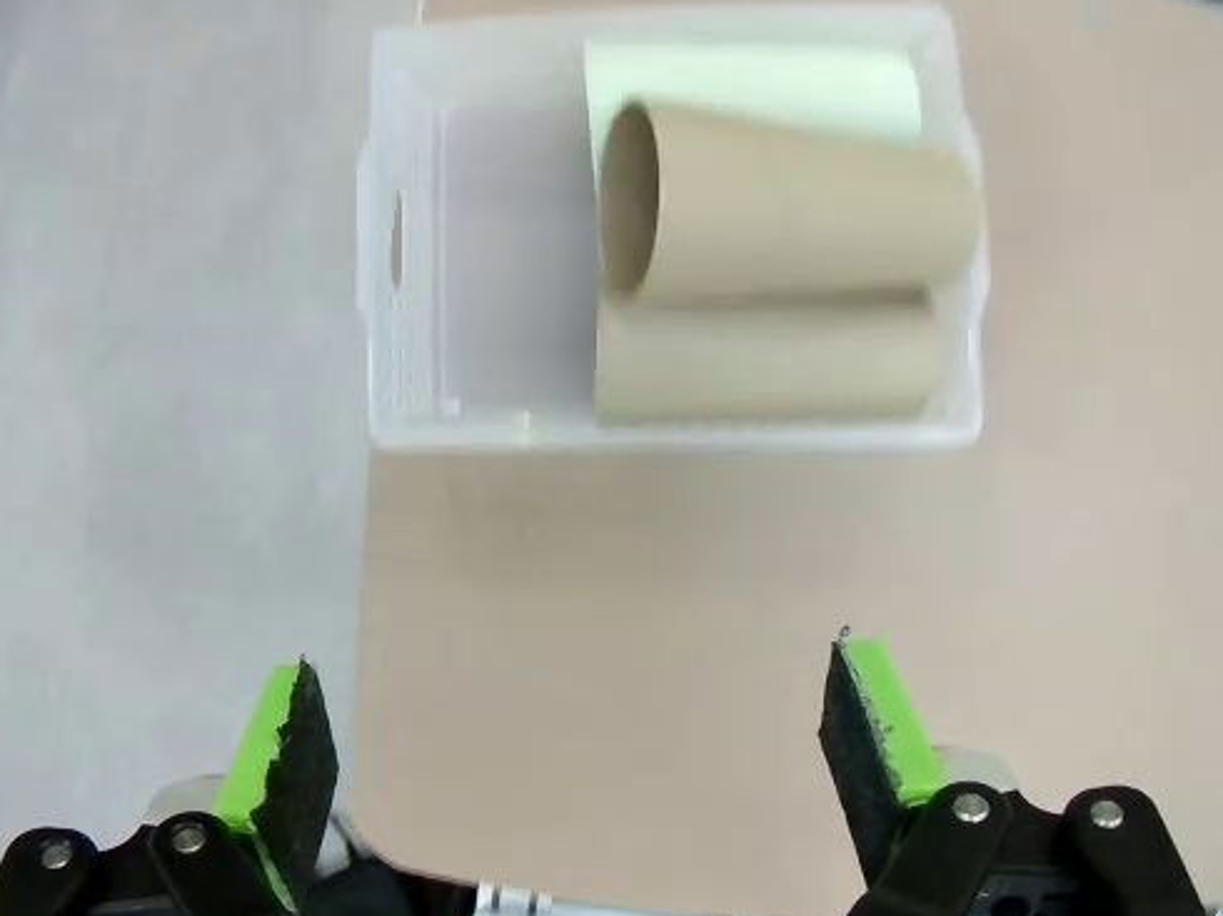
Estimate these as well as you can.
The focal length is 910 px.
Query: Looking at the picture, what's the actual width of the tan cup seen at (x=727, y=213)?
Result: About 2.8 in
